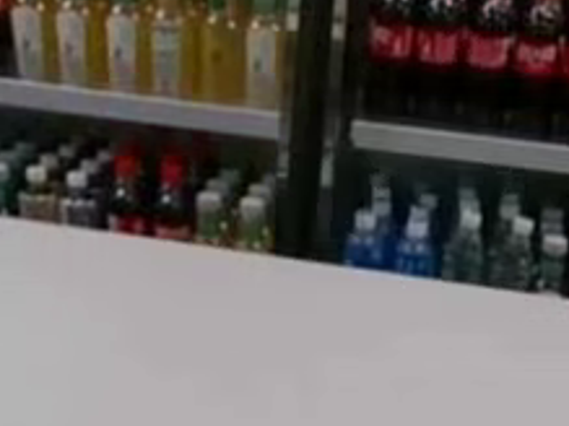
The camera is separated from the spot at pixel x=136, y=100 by 1.4 meters.
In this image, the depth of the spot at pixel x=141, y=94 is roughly 1.4 meters.
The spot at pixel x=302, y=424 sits 0.4 meters from the camera.
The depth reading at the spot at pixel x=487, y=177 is 1.5 meters.
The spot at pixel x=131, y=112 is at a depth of 1.4 meters.
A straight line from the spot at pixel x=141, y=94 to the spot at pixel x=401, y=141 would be 0.4 meters long.
